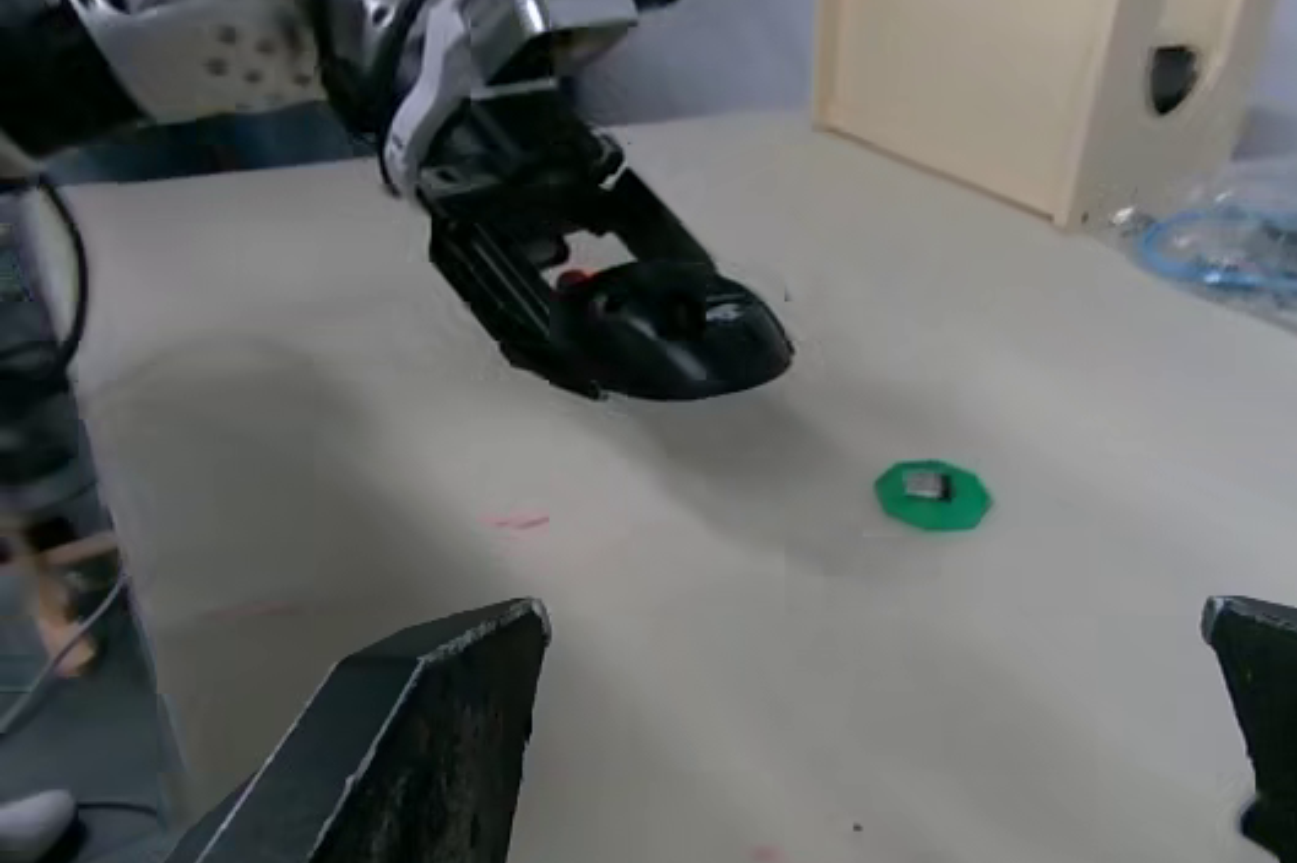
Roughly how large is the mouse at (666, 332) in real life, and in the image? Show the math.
Real span ≈ 7.0 cm
Opposite edges: (567, 332), (785, 332)
Span in the image = 785 − 567 = 218 px
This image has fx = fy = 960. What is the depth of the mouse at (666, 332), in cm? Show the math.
Distance from the camera = focal length × real span / span in the image = 960 × 7.0 / 218 = 30.8 cm
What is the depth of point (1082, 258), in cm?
63.8
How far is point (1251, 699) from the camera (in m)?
0.094
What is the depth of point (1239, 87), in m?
0.665
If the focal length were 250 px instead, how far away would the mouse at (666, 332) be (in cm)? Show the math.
Distance from the camera = focal length × real span / span in the image = 250 × 7.0 / 218 = 8.0 cm
